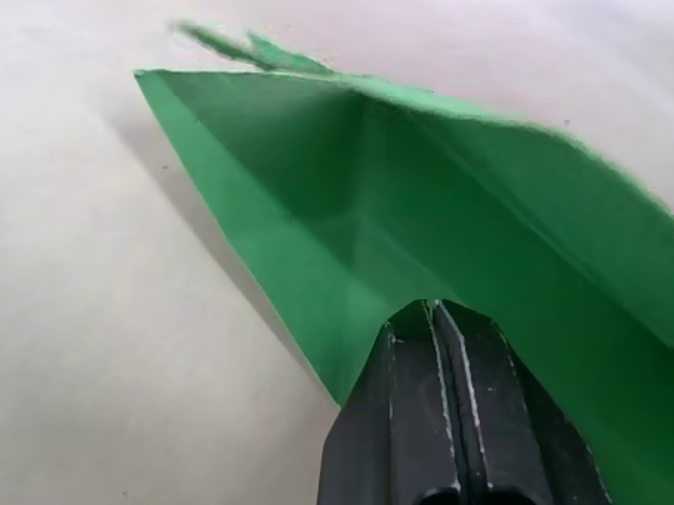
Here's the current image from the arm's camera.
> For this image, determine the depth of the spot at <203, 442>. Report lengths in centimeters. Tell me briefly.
Looks like 8.9 cm.
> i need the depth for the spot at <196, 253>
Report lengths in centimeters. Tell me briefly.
About 10.6 cm.
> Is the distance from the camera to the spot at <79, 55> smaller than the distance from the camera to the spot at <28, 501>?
no
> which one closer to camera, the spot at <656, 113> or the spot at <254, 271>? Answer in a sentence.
I'd say the spot at <254, 271>.
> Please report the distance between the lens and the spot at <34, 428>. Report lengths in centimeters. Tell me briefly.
Around 8.9 cm.
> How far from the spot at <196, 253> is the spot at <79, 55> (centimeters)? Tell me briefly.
Just about 6.2 cm.
